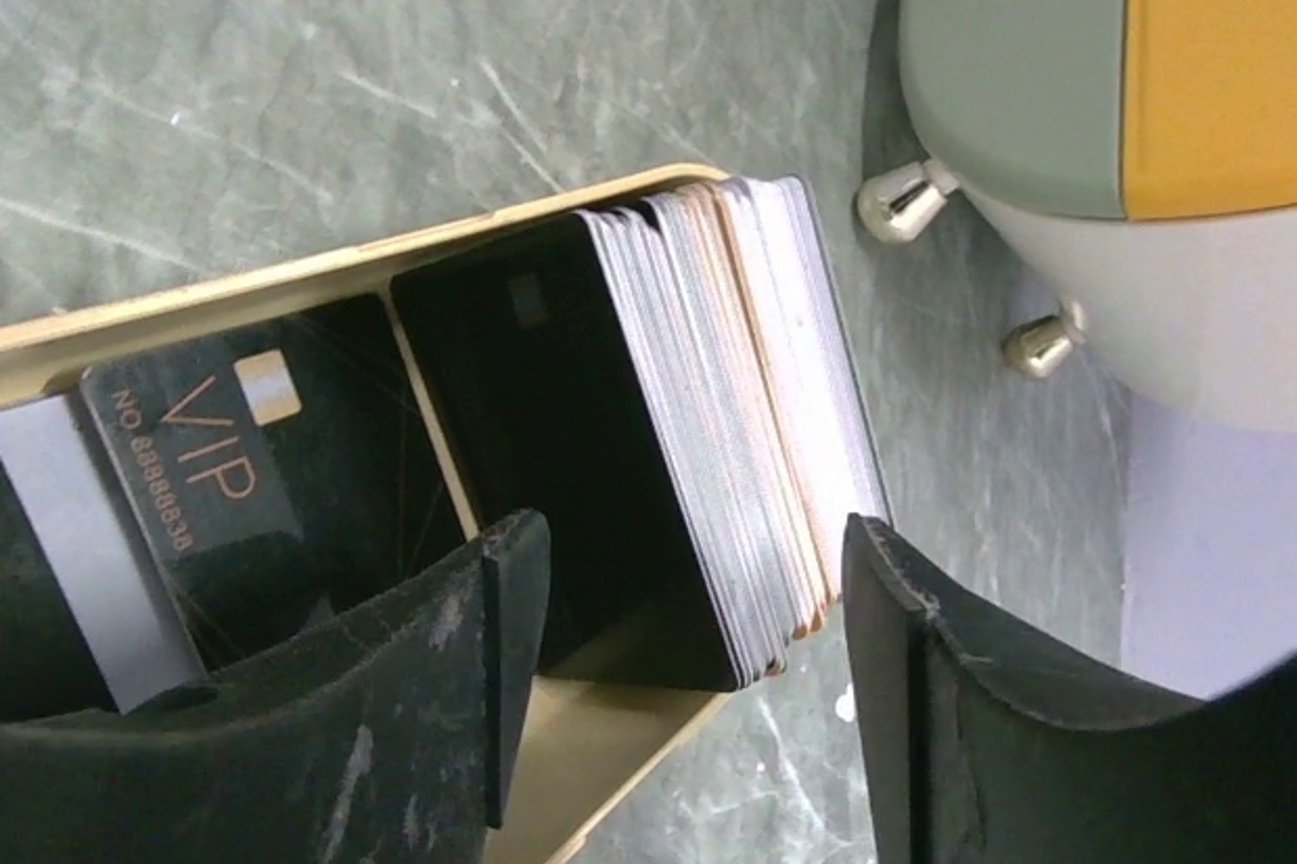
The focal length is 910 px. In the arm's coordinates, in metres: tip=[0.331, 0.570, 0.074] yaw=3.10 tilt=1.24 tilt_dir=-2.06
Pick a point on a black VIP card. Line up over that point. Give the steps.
Black VIP card: at (258, 419)
Where the gripper would land: (668, 534)
Gap right in the picture ≈ -0.048 m
Gap up in the picture ≈ 0.018 m
Picture right, in the arm's axes = (cos(yaw), sin(yaw)) = (cos(3.10), sin(3.10)) = (-0.999, 0.042)
Picture up, in the arm's axes = (-sin(yaw), cos(yaw)) = (-0.042, -0.999)
Move = gap right * picture right + gap up * picture up = -0.048 * (-0.999, 0.042) + 0.018 * (-0.042, -0.999) = (0.047, -0.020) m
New position = tip + move = (0.331, 0.570) + (0.047, -0.020) = (0.378, 0.550) m
Length of the move = sqrt(0.047^2 + (-0.020)^2) = 0.051 m
Lined up before the move (within 0.02 m)? 0.051 >= 0.02, so no
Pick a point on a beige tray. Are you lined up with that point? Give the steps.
Beige tray: at (603, 729)
Where the gripper would land: (668, 534)
Gap right in the picture ≈ 0.013 m (as if seen from straight overhead; perspective puts the point's pixel left of the landing spot)
Gap up in the picture ≈ -0.037 m
Picture right, in the arm's axes = (cos(yaw), sin(yaw)) = (cos(3.10), sin(3.10)) = (-0.999, 0.042)
Picture up, in the arm's axes = (-sin(yaw), cos(yaw)) = (-0.042, -0.999)
Move = gap right * picture right + gap up * picture up = 0.013 * (-0.999, 0.042) + (-0.037) * (-0.042, -0.999) = (-0.011, 0.038) m
New position = tip + move = (0.331, 0.570) + (-0.011, 0.038) = (0.320, 0.608) m
Length of the move = sqrt((-0.011)^2 + 0.038^2) = 0.040 m
Lined up (within 0.02 m)? 0.040 >= 0.02, so no
